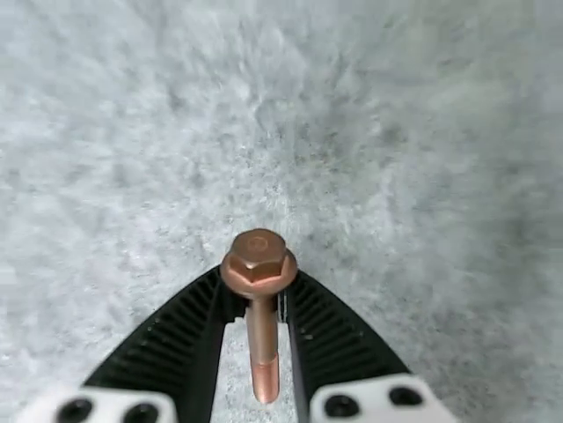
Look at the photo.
1. Where along the depth axis is point (99, 248), counting from the camera?
18.1 cm
2. Where along the depth axis is point (484, 59), counting from the camera?
15.0 cm
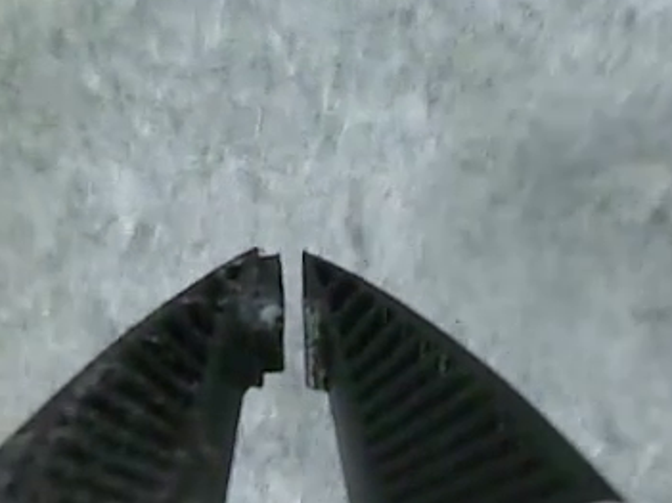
3. Where along the depth axis is point (556, 324), counting from the camera?
18.9 cm
4. Where along the depth axis is point (12, 358), counting from the camera?
18.5 cm
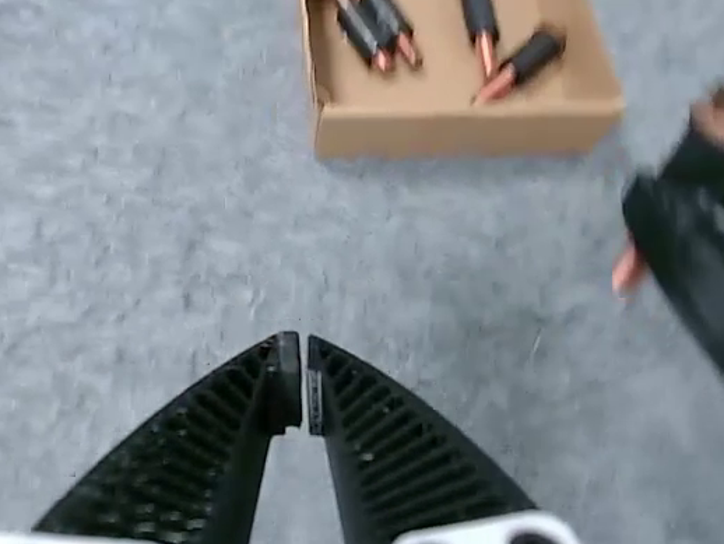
5. Where along the depth axis is point (617, 353), counting from the camera?
29.4 cm
6. Where along the depth axis is point (579, 297), counting from the camera?
30.3 cm
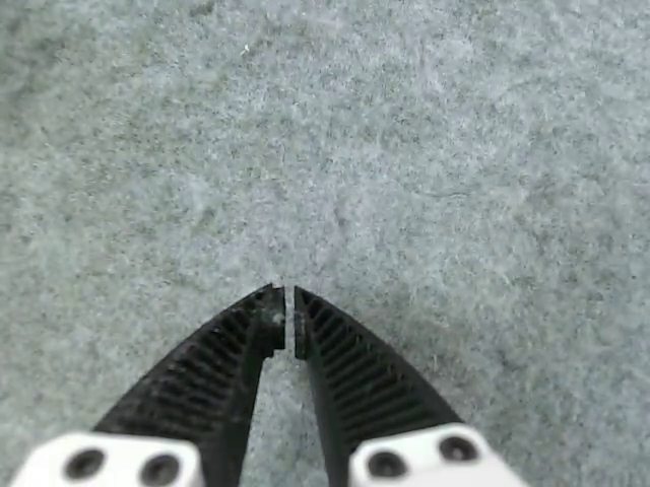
7. Where along the depth axis is point (493, 200), counting from the camera?
16.5 cm
8. Where along the depth axis is point (172, 379), counting from the camera?
9.4 cm
